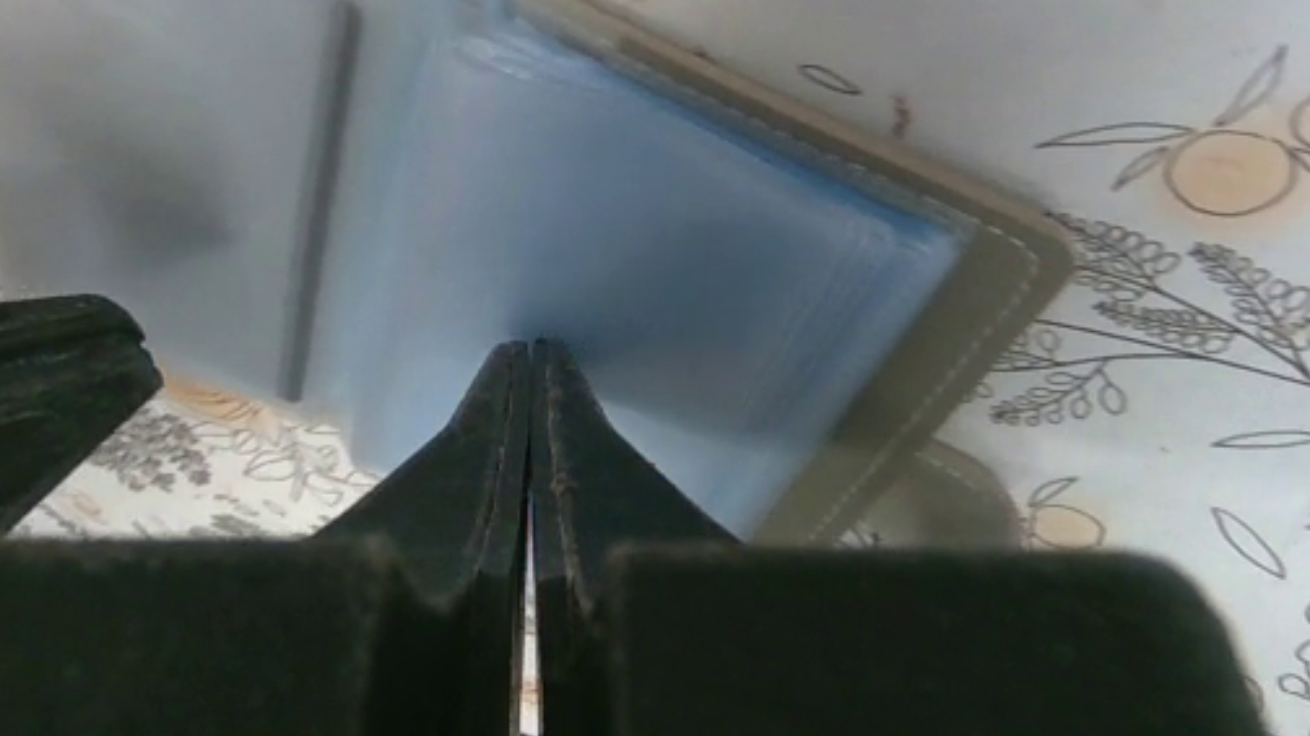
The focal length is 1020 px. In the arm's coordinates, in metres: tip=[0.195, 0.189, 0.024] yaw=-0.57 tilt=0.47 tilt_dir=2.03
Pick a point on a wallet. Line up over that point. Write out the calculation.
Wallet: at (352, 152)
Spot straight below the gripper: (549, 342)
Gap right in the picture ~ -0.034 m
Gap up in the picture ~ 0.023 m
Picture right, in the arm's axes = (cos(yaw), sin(yaw)) = (cos(-0.57), sin(-0.57)) = (0.842, -0.540)
Picture up, in the arm's axes = (-sin(yaw), cos(yaw)) = (0.540, 0.842)
Move = gap right * picture right + gap up * picture up = -0.034 * (0.842, -0.540) + 0.023 * (0.540, 0.842) = (-0.016, 0.038) m
New position = tip + move = (0.195, 0.189) + (-0.016, 0.038) = (0.179, 0.227) m
Distance to move = sqrt((-0.016)**2 + 0.038**2) = 0.041 m
Lined up to begin with (within 0.02 m)? 0.041 >= 0.02, so no
